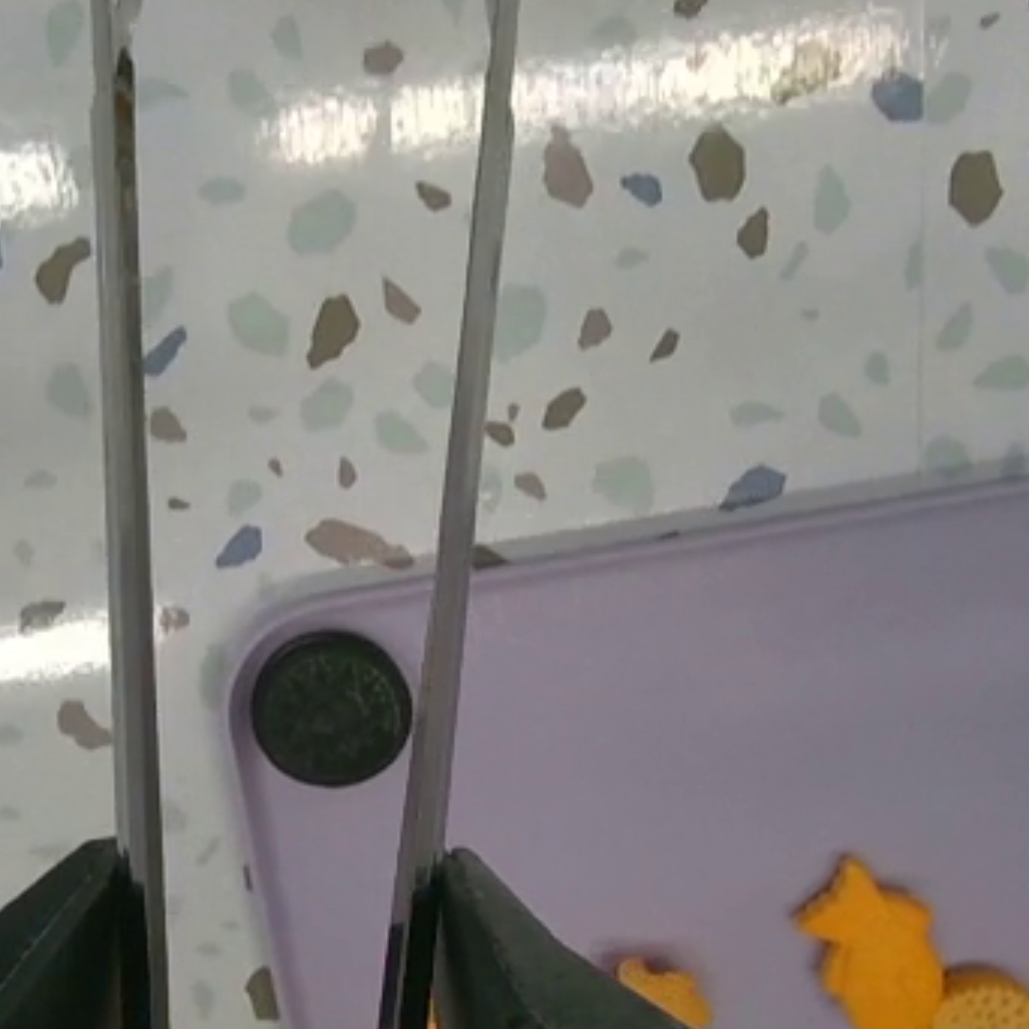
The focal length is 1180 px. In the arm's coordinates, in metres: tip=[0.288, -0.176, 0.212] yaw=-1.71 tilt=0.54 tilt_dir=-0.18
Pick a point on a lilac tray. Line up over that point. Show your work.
Lilac tray: at (976, 690)
Going straight down, the gripper lands at: (290, 553)
Error right in the picture ≈ 0.210 m
Error up in the picture ≈ -0.042 m
Picture right, in the arm's axes = (cos(yaw), sin(yaw)) = (cos(-1.71), sin(-1.71)) = (-0.139, -0.990)
Picture up, in the arm's axes = (-sin(yaw), cos(yaw)) = (0.990, -0.139)
Move = error right * picture right + error up * picture up = 0.210 * (-0.139, -0.990) + (-0.042) * (0.990, -0.139) = (-0.071, -0.202) m
Target = tip + move = (0.288, -0.176) + (-0.071, -0.202) = (0.217, -0.378) m
Length of the move = sqrt((-0.071)^2 + (-0.202)^2) = 0.214 m
Lined up already (within 0.02 m)? 0.214 >= 0.02, so no
